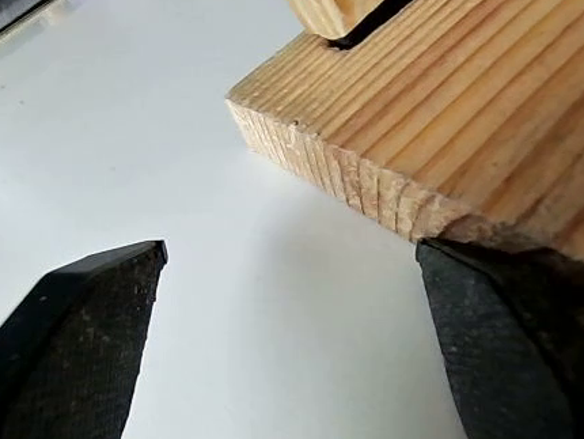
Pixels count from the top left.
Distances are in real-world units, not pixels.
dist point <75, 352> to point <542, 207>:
3 in
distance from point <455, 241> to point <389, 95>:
2 in
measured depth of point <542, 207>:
3 in
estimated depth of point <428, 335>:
3 in
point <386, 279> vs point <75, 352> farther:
point <386, 279>
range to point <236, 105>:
6 in
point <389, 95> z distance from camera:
5 in
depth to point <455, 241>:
4 in
